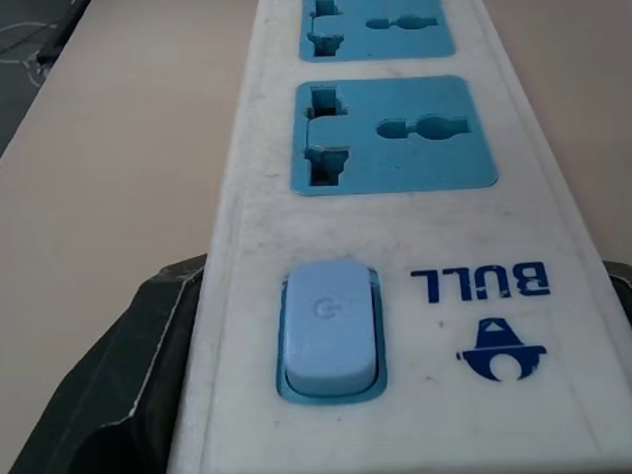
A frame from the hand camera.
Not the pixel distance, the real one: how far is the switch at (x=326, y=330) from the spot at pixel (x=136, y=326) (inches)? Tell me briefly.
Just about 1.0 inches.
Check if the spot at pixel (x=320, y=32) is closer to camera than the switch at (x=326, y=330).
nope
Find the distance between the spot at pixel (x=427, y=294) and the camera. Use inches. Tell me briefly.
Around 2.7 inches.
Is the spot at pixel (x=372, y=77) nearer the camera than the spot at pixel (x=325, y=234), or is it the reverse? Answer in a sentence.
It looks like the spot at pixel (x=325, y=234) is nearer.
How much distance separates the camera from the spot at pixel (x=565, y=432) (inches)? Tell me briefly.
Around 2.3 inches.
